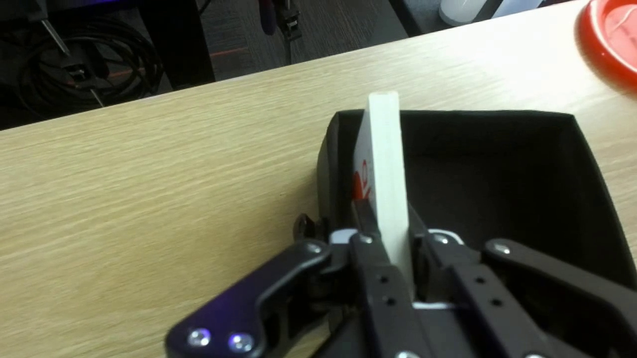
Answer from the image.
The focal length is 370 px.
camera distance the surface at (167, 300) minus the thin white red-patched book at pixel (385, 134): 8.0 centimeters
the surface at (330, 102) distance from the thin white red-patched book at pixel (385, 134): 15.8 centimeters
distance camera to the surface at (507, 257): 11.6 centimeters
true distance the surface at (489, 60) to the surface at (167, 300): 32.8 centimeters
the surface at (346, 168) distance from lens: 25.3 centimeters
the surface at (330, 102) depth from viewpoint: 29.9 centimeters
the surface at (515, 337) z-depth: 7.5 centimeters
